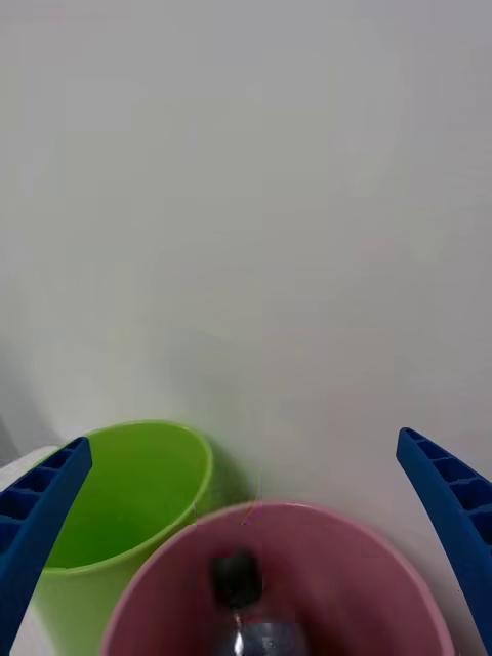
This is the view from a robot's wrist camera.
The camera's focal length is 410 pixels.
I want to know how far the pink bin at [163, 595] is from the camera. Answer: Depth: 0.250 meters.
Between the point at [120, 416] and the point at [73, 163], which is nearer the lens? Answer: The point at [73, 163] is closest.
Say the depth of the point at [337, 110]. Answer: I'd say 0.183 meters.
Checking: how far is the point at [73, 163] from the pink bin at [163, 595]? Answer: The distance is about 0.363 meters.
which one is more distant the point at [451, 212] or the point at [152, 587] Answer: The point at [152, 587] is farther.
